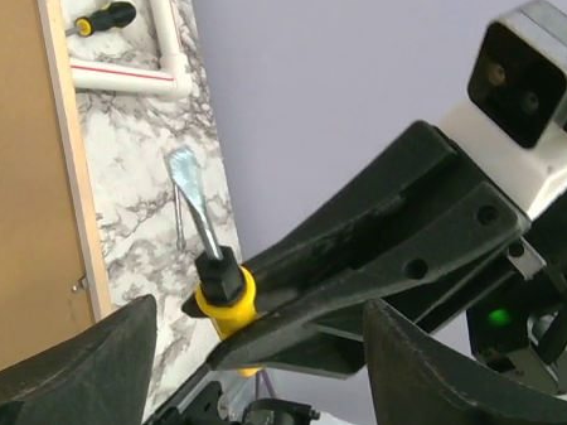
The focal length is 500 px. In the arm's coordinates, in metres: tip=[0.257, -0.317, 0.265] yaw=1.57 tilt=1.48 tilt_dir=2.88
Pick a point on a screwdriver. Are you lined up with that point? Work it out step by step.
Screwdriver: pixel (119, 13)
Going straight down, the gripper lands at: (224, 312)
Offset right in the image ~ 0.139 m (measured parallel to the ground, though from here the point appears left of the landing spot)
Offset up in the image ~ 0.366 m
Image right, in the arm's axes = (cos(yaw), sin(yaw)) = (cos(1.57), sin(1.57)) = (0.001, 1.000)
Image up, in the arm's axes = (-sin(yaw), cos(yaw)) = (-1.000, 0.001)
Move = offset right * image right + offset up * image up = 0.139 * (0.001, 1.000) + 0.366 * (-1.000, 0.001) = (-0.366, 0.139) m
Target = tip + move = (0.257, -0.317) + (-0.366, 0.139) = (-0.109, -0.178) m
Distance to move = sqrt((-0.366)**2 + 0.139**2) = 0.392 m
Lined up (within 0.02 m)? 0.392 >= 0.02, so no
